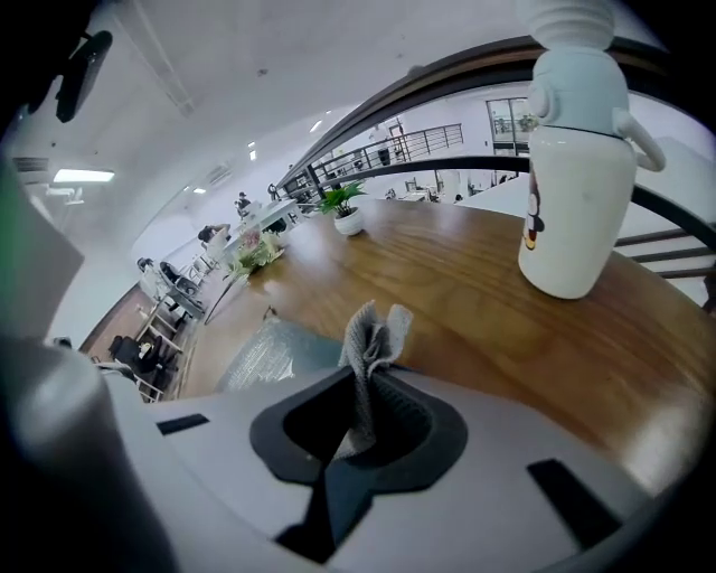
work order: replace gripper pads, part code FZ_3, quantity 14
Operator: Pixel [459, 339] — depth in cm? Digits only.
Robot: 11.8
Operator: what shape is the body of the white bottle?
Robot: roughly cylindrical
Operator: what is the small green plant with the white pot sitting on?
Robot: it's sitting on the wooden table.
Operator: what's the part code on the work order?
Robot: FZ_3
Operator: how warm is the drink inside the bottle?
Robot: can't tell from a photo
Operator: Which is the closer of the two, the cloth at [375, 337] or the spot at [274, 353]?
Robot: cloth
Operator: What's the difference between how far pixel [422, 218] is and how far pixel [413, 421] is from the camera in cm? Digits only.
Robot: 20.9
